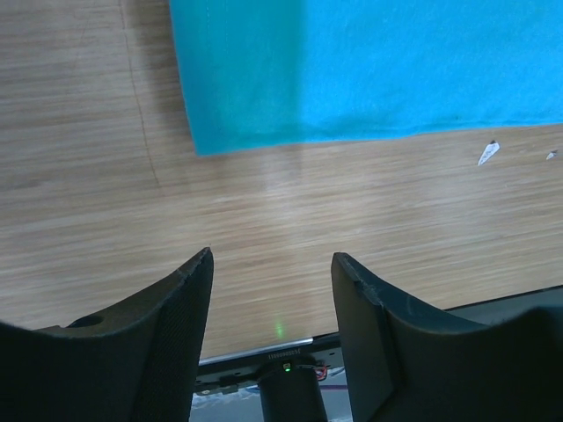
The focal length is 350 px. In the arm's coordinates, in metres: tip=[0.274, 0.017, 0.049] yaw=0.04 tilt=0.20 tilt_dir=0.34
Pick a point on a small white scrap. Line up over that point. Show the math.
Small white scrap: pixel (493, 147)
Where the gripper would land: (259, 191)
Offset right in the image ≈ 0.130 m
Offset up in the image ≈ 0.011 m
Image right, in the arm's axes = (cos(yaw), sin(yaw)) = (cos(0.04), sin(0.04)) = (0.999, 0.040)
Image up, in the arm's axes = (-sin(yaw), cos(yaw)) = (-0.040, 0.999)
Move = offset right * image right + offset up * image up = 0.130 * (0.999, 0.040) + 0.011 * (-0.040, 0.999) = (0.129, 0.016) m
New position = tip + move = (0.274, 0.017) + (0.129, 0.016) = (0.403, 0.033) m
Distance to move = sqrt(0.129^2 + 0.016^2) = 0.130 m
Lined up already (within 0.02 m)? 0.130 >= 0.02, so no
